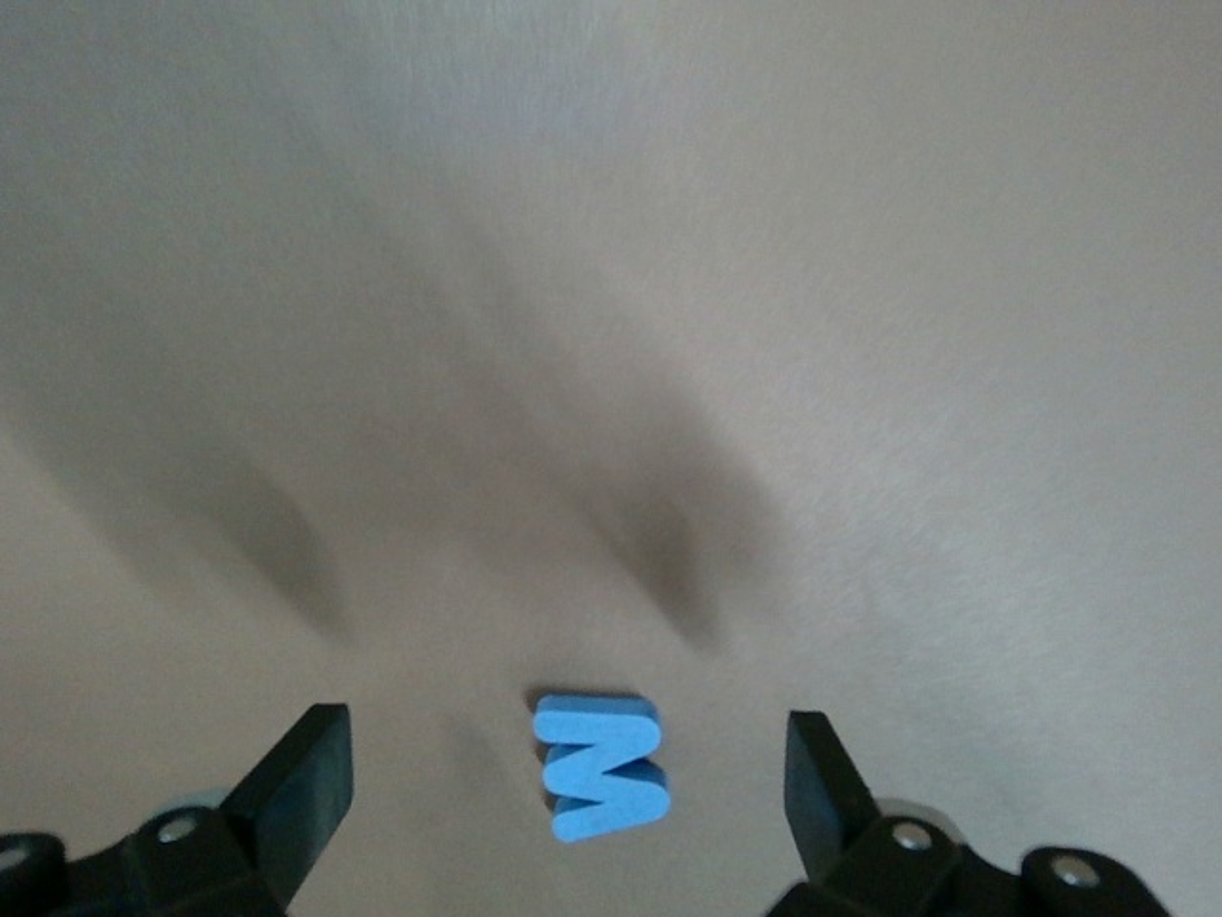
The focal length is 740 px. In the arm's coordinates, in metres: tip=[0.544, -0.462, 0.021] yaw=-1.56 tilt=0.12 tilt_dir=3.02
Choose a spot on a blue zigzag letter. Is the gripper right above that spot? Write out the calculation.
Blue zigzag letter: at (600, 778)
Going straight down, the gripper lands at: (577, 698)
Error right in the image ≈ 0.005 m
Error up in the image ≈ -0.021 m
Image right, in the arm's axes = (cos(yaw), sin(yaw)) = (cos(-1.56), sin(-1.56)) = (0.011, -1.000)
Image up, in the arm's axes = (-sin(yaw), cos(yaw)) = (1.000, 0.011)
Move = error right × image right + error up × image up = 0.005 × (0.011, -1.000) + (-0.021) × (1.000, 0.011) = (-0.021, -0.005) m
New position = tip + move = (0.544, -0.462) + (-0.021, -0.005) = (0.523, -0.467) m
Distance to move = √((-0.021)² + (-0.005)²) = 0.022 m
Lined up (within 0.02 m)? 0.022 ≥ 0.02, so no
